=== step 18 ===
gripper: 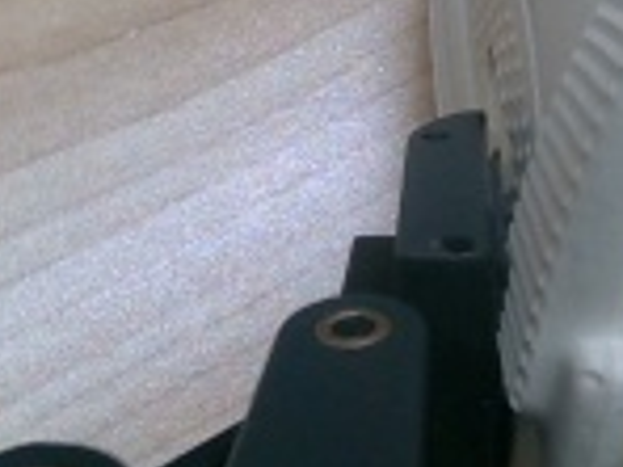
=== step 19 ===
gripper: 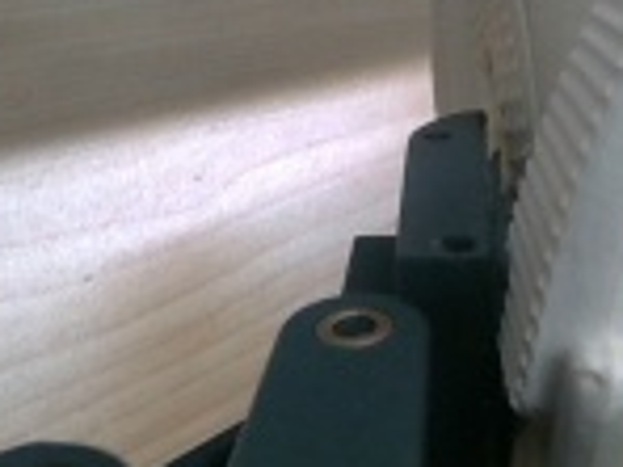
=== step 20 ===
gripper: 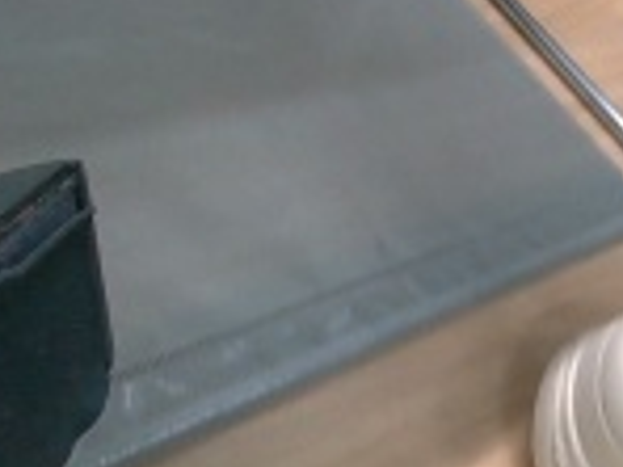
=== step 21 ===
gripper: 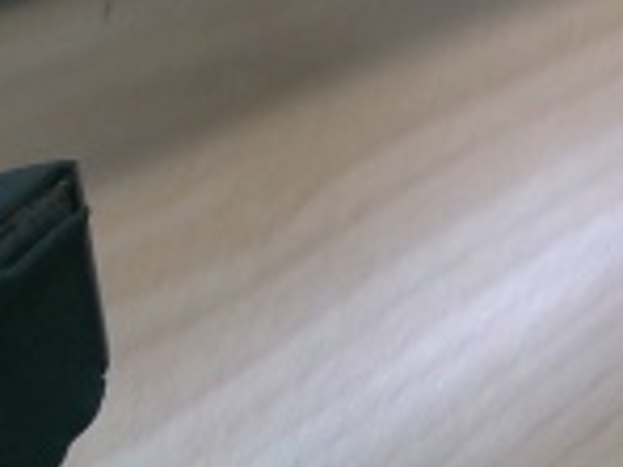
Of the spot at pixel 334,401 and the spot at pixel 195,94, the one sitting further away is the spot at pixel 195,94.
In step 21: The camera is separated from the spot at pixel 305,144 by seven inches.
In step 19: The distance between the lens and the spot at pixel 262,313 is ten inches.
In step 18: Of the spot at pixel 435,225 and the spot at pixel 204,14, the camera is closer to the spot at pixel 435,225.
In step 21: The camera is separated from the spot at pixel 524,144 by seven inches.
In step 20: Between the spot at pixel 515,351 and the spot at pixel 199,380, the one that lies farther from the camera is the spot at pixel 515,351.
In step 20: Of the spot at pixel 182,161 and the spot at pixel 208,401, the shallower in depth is the spot at pixel 208,401.
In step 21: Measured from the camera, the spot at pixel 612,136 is seven inches away.
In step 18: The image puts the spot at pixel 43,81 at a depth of six inches.
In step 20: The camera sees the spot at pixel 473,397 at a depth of fourteen inches.
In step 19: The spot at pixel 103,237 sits nine inches from the camera.
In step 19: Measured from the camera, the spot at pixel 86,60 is ten inches away.
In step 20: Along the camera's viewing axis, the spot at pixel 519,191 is seventeen inches out.
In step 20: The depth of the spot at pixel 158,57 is sixteen inches.
